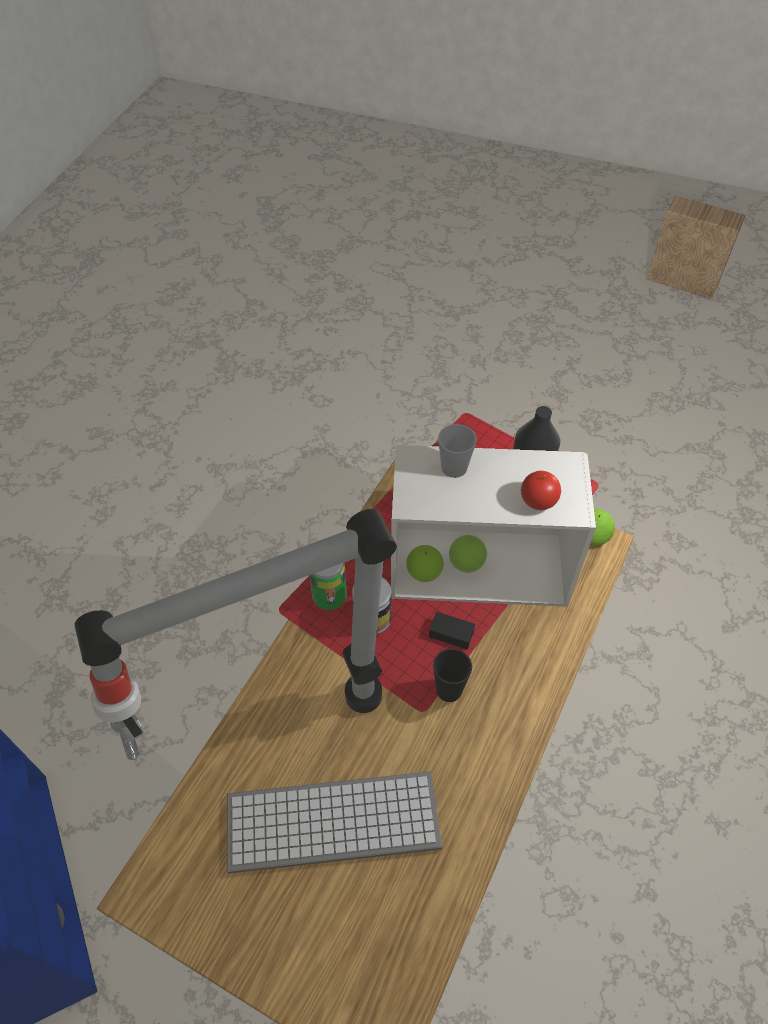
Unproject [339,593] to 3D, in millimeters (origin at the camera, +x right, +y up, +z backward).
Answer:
(-87, -159, -1653)

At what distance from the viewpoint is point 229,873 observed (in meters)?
1.400

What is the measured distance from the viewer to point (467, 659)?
4.996ft

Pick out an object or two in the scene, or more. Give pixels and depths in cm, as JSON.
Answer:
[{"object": "cup", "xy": [451, 671], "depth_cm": 158.3}, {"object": "keyboard", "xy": [331, 822], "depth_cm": 143.4}]

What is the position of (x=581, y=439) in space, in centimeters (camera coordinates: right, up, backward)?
(69.2, 25.4, -296.3)

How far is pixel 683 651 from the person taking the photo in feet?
8.138

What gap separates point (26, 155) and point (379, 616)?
122.88 inches

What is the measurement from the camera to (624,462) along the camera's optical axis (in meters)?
2.901

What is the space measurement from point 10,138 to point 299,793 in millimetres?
3268

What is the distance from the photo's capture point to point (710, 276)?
10.904 feet

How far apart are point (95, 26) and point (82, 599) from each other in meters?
2.830

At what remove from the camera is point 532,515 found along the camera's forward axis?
1.490m

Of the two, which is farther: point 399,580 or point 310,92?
point 310,92

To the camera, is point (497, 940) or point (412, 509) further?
point (497, 940)

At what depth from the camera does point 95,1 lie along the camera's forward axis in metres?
3.824

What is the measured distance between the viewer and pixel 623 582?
2619 millimetres

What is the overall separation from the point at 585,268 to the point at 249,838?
2820mm

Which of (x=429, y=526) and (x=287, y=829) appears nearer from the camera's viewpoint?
(x=287, y=829)
